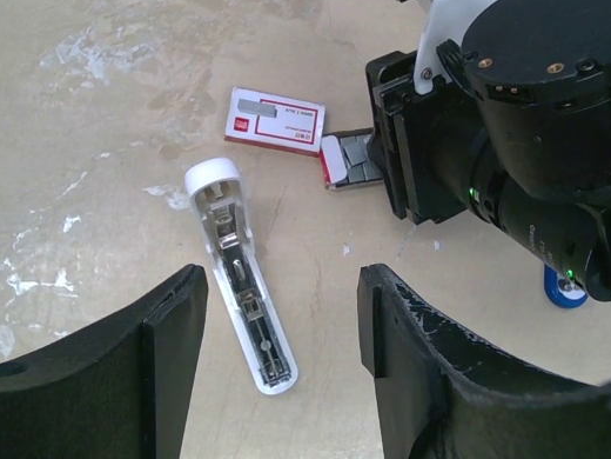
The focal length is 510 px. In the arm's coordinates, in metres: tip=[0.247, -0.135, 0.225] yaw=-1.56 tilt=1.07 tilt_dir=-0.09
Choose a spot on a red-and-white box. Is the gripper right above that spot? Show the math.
Red-and-white box: at (275, 121)
Going straight down, the gripper lands at: (247, 295)
Error right in the picture ≈ 0.016 m
Error up in the picture ≈ 0.122 m
Picture right, in the arm's axes = (cos(yaw), sin(yaw)) = (cos(-1.56), sin(-1.56)) = (0.011, -1.000)
Picture up, in the arm's axes = (-sin(yaw), cos(yaw)) = (1.000, 0.011)
Move = error right × picture right + error up × picture up = 0.016 × (0.011, -1.000) + 0.122 × (1.000, 0.011) = (0.122, -0.015) m
New position = tip + move = (0.247, -0.135) + (0.122, -0.015) = (0.369, -0.150) m
Length of the move = √(0.122² + (-0.015)²) = 0.123 m
Lined up (within 0.02 m)? 0.123 ≥ 0.02, so no
